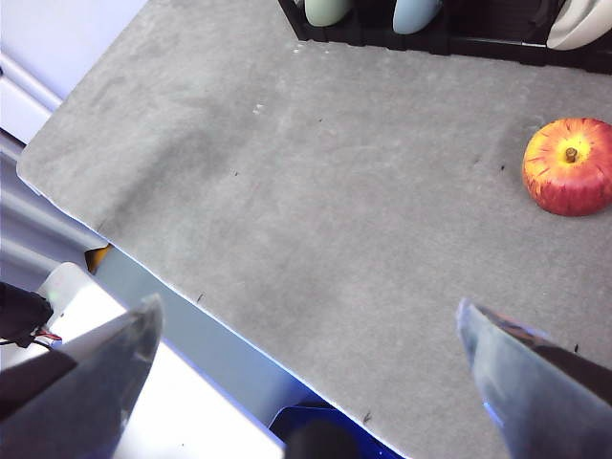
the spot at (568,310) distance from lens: 0.32 m
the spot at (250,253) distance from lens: 0.47 m
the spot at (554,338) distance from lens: 0.32 m
